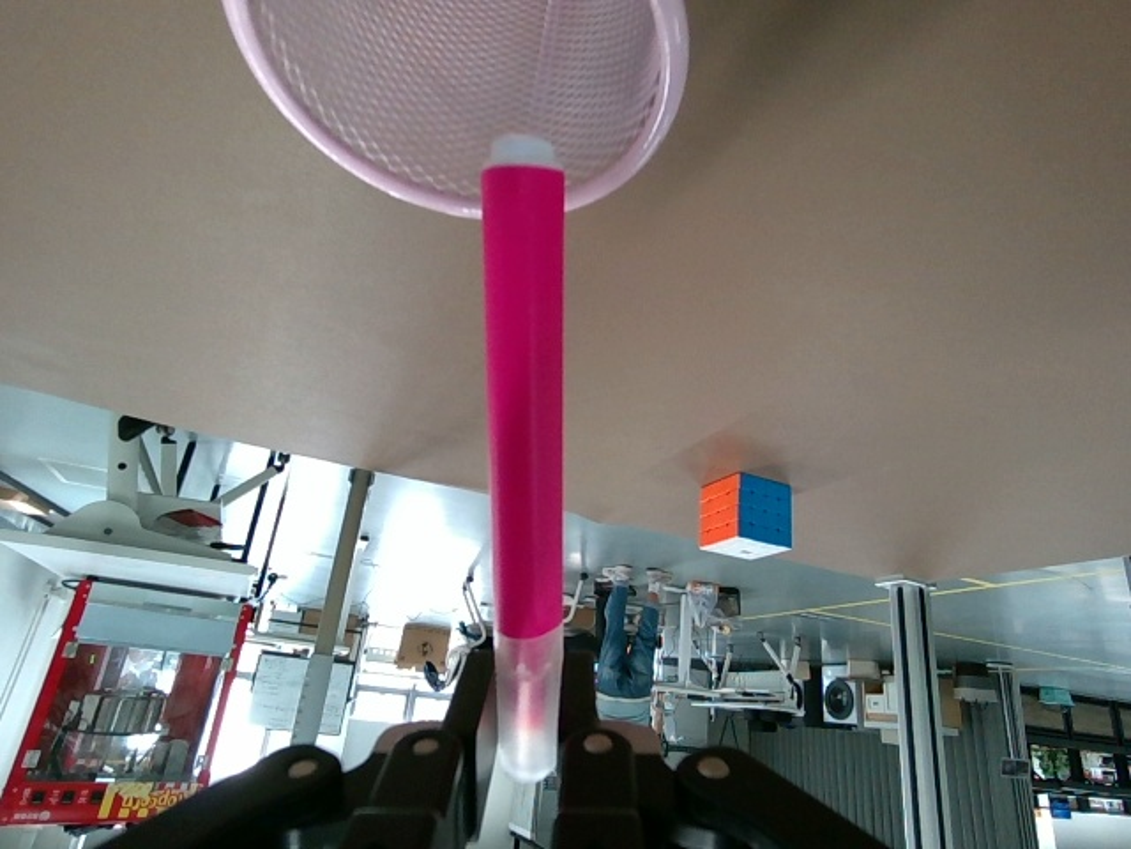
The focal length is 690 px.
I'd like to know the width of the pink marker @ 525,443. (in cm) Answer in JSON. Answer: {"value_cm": 1.3}
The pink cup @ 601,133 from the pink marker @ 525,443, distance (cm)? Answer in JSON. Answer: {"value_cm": 8.7}
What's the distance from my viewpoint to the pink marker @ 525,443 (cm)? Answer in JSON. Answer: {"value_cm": 12.1}
